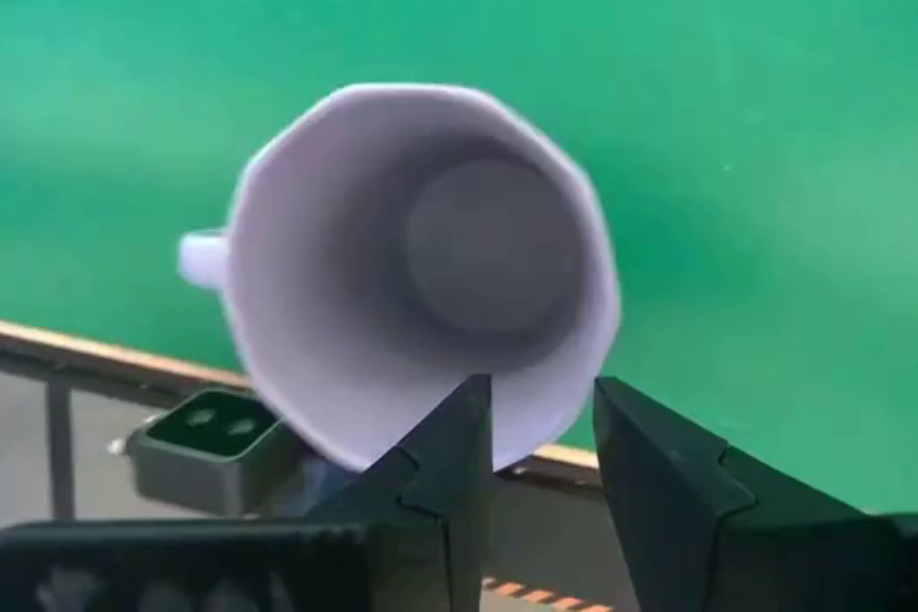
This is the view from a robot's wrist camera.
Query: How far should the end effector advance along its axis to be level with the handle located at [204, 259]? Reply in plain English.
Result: The remaining forward travel before the fingers are even with the handle located at [204, 259] is 4.0 centimetres.
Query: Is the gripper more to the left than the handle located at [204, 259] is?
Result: No.
